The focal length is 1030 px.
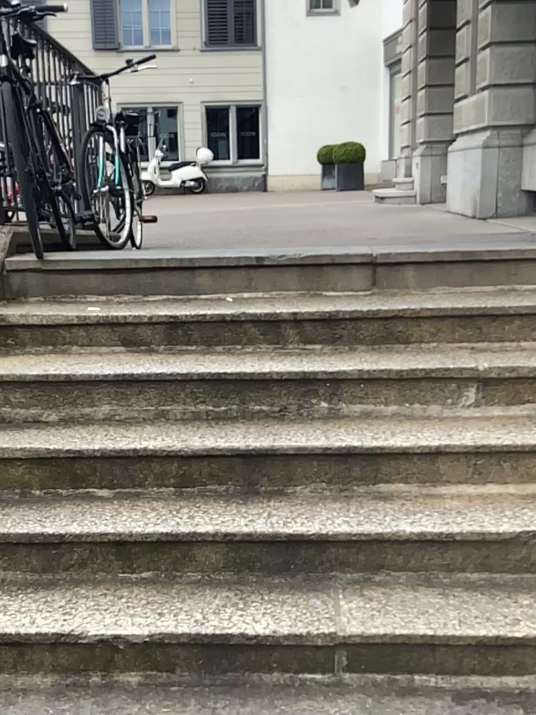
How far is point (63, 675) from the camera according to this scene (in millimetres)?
2736

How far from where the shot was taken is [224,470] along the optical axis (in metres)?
3.35

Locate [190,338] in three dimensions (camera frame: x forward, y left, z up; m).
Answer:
(3.93, 0.30, 0.07)

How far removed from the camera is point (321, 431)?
134 inches

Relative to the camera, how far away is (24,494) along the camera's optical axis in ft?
10.6

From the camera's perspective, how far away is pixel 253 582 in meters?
2.95

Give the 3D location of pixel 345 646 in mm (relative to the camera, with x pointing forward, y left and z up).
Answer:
(2778, -213, -786)

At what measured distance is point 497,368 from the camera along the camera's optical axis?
12.2ft

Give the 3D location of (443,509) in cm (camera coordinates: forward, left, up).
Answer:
(312, -53, -46)

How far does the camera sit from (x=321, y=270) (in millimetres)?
4149

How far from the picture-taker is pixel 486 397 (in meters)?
3.58

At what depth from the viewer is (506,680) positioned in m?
2.68
